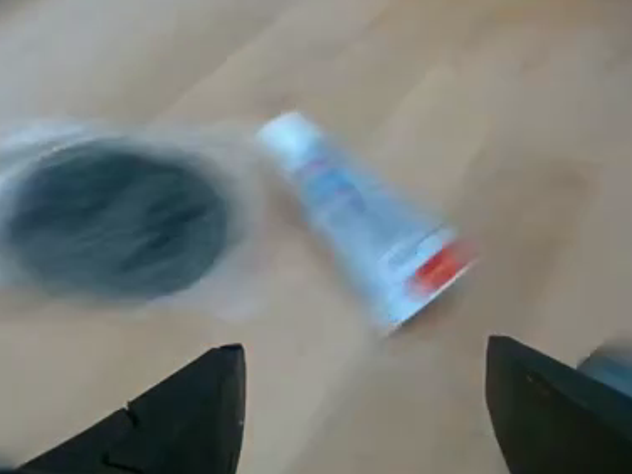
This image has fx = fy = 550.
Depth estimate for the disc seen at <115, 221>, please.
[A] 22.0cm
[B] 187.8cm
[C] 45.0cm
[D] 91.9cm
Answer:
[A]
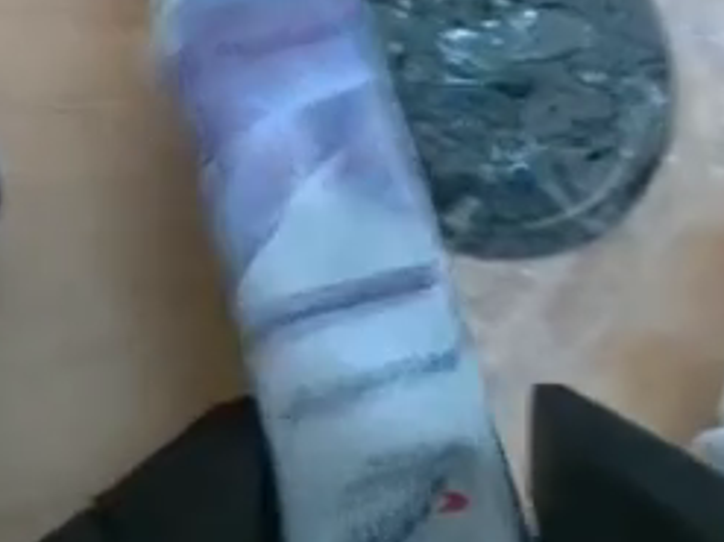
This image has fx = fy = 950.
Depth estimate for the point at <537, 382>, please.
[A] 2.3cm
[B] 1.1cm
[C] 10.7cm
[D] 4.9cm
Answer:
[C]
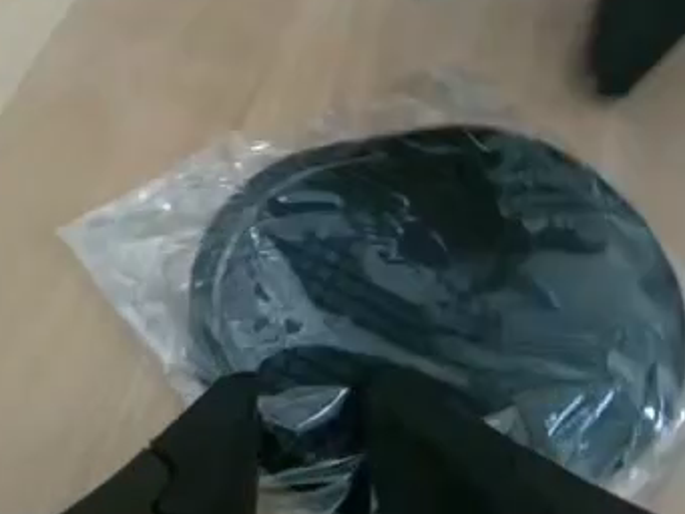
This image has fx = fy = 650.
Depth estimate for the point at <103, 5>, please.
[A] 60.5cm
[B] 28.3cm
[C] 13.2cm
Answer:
[C]
